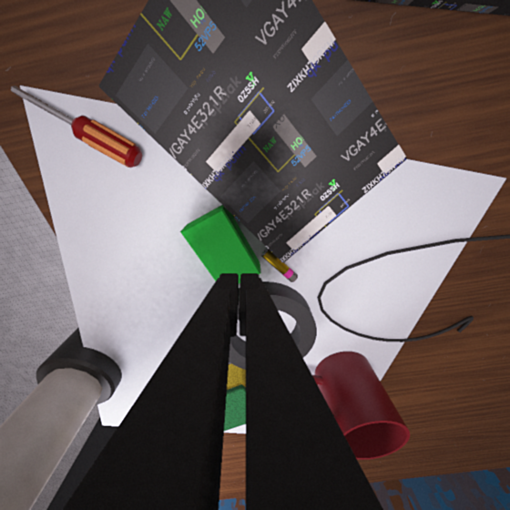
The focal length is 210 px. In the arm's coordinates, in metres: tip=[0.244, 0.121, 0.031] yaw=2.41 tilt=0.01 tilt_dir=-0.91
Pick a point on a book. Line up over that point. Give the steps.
Book: pixel (256, 111)
Where the gripper would land: (244, 220)
Offset right in the image ≈ 0.009 m
Offset up in the image ≈ 0.081 m
Image right, in the arm's axes = (cos(yaw), sin(yaw)) = (cos(2.41), sin(2.41)) = (-0.744, 0.668)
Image up, in the arm's axes = (-sin(yaw), cos(yaw)) = (-0.668, -0.744)
Move = offset right * image right + offset up * image up = 0.009 * (-0.744, 0.668) + 0.081 * (-0.668, -0.744) = (-0.061, -0.054) m
Target = tip + move = (0.244, 0.121) + (-0.061, -0.054) = (0.183, 0.067) m
Distance to move = sqrt((-0.061)^2 + (-0.054)^2) = 0.081 m
Lined up before moving (within 0.02 m)? 0.081 >= 0.02, so no
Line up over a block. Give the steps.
Block: pixel (220, 244)
Where the gripper would land: (244, 220)
Offset right in the image ≈ -0.019 m
Offset up in the image ≈ -0.015 m
Image right, in the arm's axes = (cos(yaw), sin(yaw)) = (cos(2.41), sin(2.41)) = (-0.744, 0.668)
Image up, in the arm's axes = (-sin(yaw), cos(yaw)) = (-0.668, -0.744)
Move = offset right * image right + offset up * image up = -0.019 * (-0.744, 0.668) + (-0.015) * (-0.668, -0.744) = (0.024, -0.002) m
Target = tip + move = (0.244, 0.121) + (0.024, -0.002) = (0.268, 0.119) m
Distance to move = sqrt(0.024^2 + (-0.002)^2) = 0.024 m
Lined up before moving (within 0.02 m)? 0.024 >= 0.02, so no
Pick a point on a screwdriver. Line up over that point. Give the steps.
Screwdriver: pixel (93, 133)
Where the gripper would land: (244, 220)
Offset right in the image ≈ -0.105 m
Offset up in the image ≈ 0.066 m
Image right, in the arm's axes = (cos(yaw), sin(yaw)) = (cos(2.41), sin(2.41)) = (-0.744, 0.668)
Image up, in the arm's axes = (-sin(yaw), cos(yaw)) = (-0.668, -0.744)
Move = offset right * image right + offset up * image up = -0.105 * (-0.744, 0.668) + 0.066 * (-0.668, -0.744) = (0.034, -0.119) m
Target = tip + move = (0.244, 0.121) + (0.034, -0.119) = (0.278, 0.002) m
Distance to move = sqrt(0.034^2 + (-0.119)^2) = 0.124 m
Lined up before moving (within 0.02 m)? 0.124 >= 0.02, so no
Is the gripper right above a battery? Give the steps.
Battery: pixel (280, 265)
Where the gripper would land: (244, 220)
Offset right in the image ≈ 0.035 m
Offset up in the image ≈ -0.043 m
Image right, in the arm's axes = (cos(yaw), sin(yaw)) = (cos(2.41), sin(2.41)) = (-0.744, 0.668)
Image up, in the arm's axes = (-sin(yaw), cos(yaw)) = (-0.668, -0.744)
Move = offset right * image right + offset up * image up = 0.035 * (-0.744, 0.668) + (-0.043) * (-0.668, -0.744) = (0.003, 0.055) m
Target = tip + move = (0.244, 0.121) + (0.003, 0.055) = (0.247, 0.176) m
Distance to move = sqrt(0.003^2 + 0.055^2) = 0.055 m
Lined up (within 0.02 m)? 0.055 >= 0.02, so no
